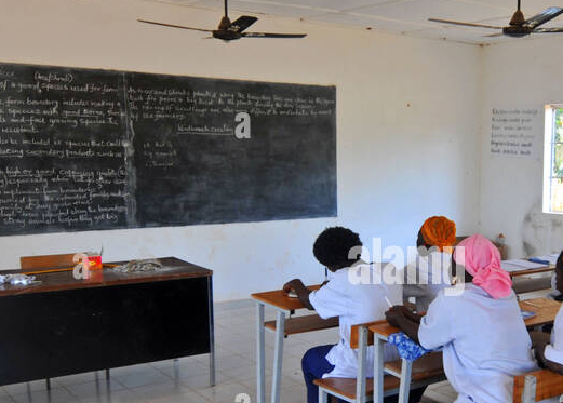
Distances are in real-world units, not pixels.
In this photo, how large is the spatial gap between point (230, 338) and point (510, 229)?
12.8ft

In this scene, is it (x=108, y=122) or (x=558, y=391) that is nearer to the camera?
(x=558, y=391)

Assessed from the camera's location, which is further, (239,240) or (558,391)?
(239,240)

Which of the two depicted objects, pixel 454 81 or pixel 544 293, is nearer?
pixel 544 293

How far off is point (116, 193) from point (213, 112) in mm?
1168

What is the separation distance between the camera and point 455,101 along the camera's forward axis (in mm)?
8821

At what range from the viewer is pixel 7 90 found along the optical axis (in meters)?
6.35

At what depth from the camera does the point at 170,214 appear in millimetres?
7053

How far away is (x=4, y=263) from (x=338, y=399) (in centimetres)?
338

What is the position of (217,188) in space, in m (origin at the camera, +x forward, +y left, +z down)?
(7.30, 0.55, -0.09)

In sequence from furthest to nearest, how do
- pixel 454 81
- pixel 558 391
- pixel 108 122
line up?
pixel 454 81 > pixel 108 122 > pixel 558 391

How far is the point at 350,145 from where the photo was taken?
8066 millimetres

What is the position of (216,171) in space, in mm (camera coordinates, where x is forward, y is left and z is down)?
(7288, 558, -249)

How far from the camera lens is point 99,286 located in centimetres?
473

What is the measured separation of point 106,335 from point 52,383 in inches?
29.3

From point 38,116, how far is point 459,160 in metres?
4.59

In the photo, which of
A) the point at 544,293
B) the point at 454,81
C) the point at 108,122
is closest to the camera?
the point at 544,293

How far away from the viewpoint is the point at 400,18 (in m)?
7.44

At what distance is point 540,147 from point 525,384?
6.33 metres

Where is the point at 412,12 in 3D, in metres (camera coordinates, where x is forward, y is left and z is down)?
(7.09, -1.20, -1.67)

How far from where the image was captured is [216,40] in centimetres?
729

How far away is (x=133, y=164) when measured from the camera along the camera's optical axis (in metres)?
6.87

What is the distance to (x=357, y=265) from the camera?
3.72m
